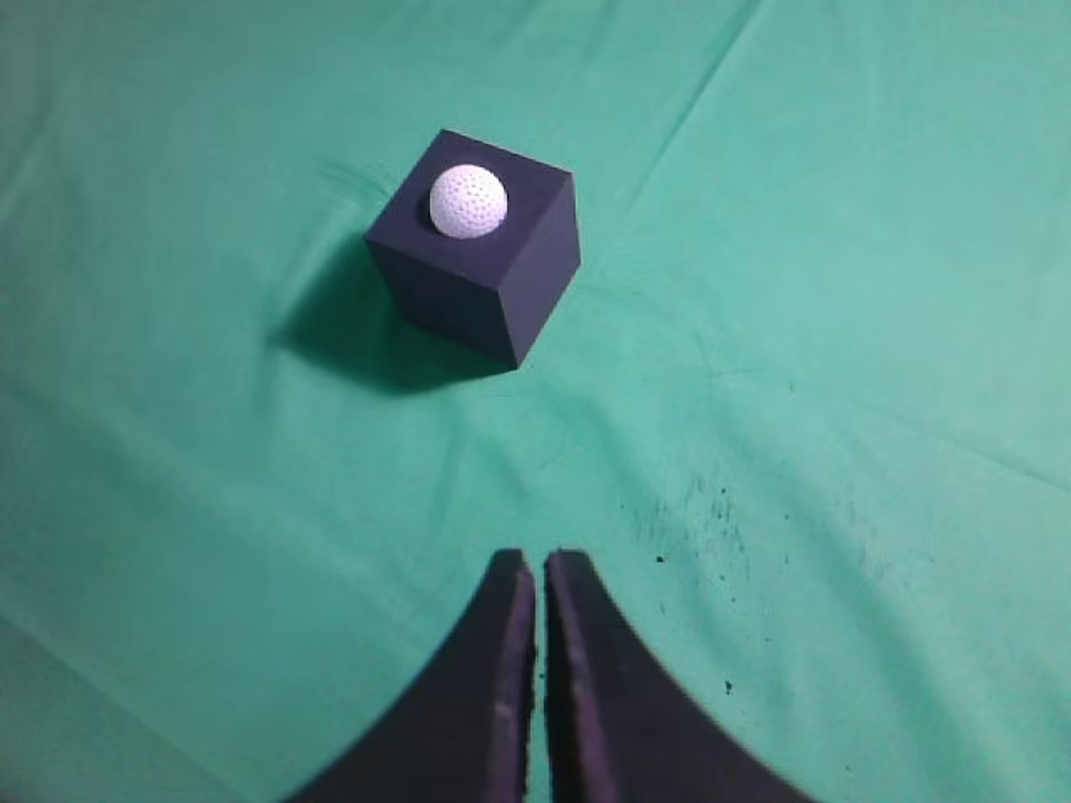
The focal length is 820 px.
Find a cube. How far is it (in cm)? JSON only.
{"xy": [477, 268], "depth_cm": 39.9}
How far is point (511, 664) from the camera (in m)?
0.08
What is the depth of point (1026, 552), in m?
0.39
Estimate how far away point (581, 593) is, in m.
0.10
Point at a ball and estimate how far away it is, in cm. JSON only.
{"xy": [467, 201], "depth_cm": 40.6}
